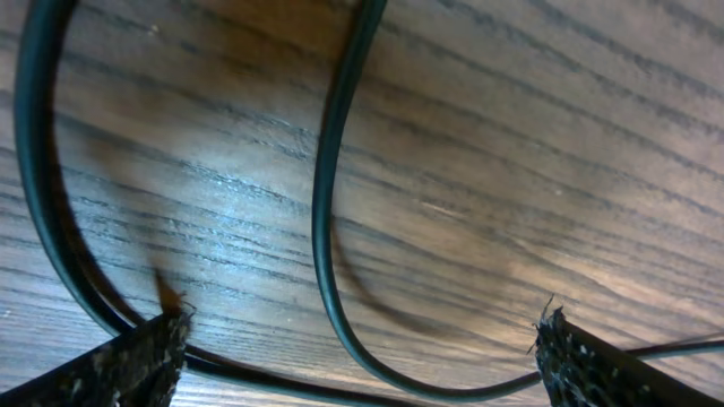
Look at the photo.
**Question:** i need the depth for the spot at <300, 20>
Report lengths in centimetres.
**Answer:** Depth: 6.1 cm.

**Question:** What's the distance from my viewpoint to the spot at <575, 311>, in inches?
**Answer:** About 4.9 in.

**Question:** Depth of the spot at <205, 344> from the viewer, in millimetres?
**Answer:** It's about 103 mm away.

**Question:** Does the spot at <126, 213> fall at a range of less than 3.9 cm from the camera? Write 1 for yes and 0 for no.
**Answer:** 0

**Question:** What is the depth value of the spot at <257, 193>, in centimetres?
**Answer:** Maybe 7.8 cm.

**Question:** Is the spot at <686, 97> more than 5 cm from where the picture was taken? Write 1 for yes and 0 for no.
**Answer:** 1

